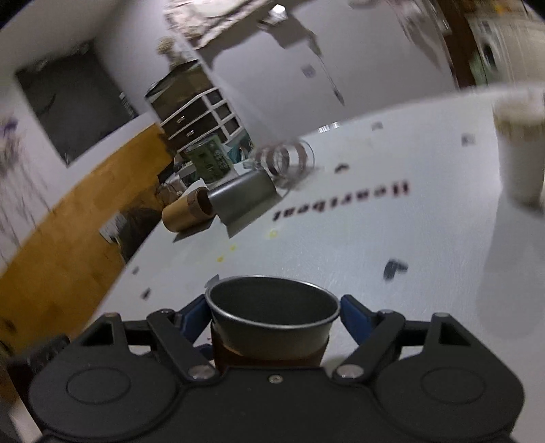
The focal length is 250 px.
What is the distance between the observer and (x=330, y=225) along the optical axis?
1.082 ft

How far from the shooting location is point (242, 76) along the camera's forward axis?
1.110 metres

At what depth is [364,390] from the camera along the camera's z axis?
5.2 centimetres

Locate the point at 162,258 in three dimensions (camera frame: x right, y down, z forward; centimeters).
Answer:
(-26.3, 4.9, 53.3)

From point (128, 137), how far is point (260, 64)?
0.882 meters

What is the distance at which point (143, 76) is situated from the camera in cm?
118.3

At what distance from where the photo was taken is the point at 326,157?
0.488 meters

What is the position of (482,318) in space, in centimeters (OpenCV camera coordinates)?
(16.2, 6.4, 14.4)

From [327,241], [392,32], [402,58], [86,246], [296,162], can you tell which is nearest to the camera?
[327,241]

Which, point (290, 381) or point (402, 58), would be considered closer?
point (290, 381)

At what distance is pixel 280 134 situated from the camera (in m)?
1.302

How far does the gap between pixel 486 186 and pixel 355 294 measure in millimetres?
214

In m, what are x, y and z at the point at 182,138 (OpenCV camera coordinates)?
(-0.511, -0.526, 1.212)

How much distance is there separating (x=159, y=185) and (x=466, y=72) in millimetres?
2094

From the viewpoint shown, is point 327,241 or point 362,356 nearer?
point 362,356

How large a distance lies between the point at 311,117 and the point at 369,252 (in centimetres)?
111.9

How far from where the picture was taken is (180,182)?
4.272 ft

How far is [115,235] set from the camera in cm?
110.5

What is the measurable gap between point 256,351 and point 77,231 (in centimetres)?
127.8

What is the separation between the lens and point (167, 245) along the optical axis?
1.881 ft

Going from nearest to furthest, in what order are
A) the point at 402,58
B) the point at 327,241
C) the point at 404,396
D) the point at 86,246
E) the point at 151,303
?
the point at 404,396, the point at 327,241, the point at 151,303, the point at 402,58, the point at 86,246

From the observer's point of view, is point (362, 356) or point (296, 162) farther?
point (296, 162)

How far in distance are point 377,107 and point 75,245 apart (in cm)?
159.5
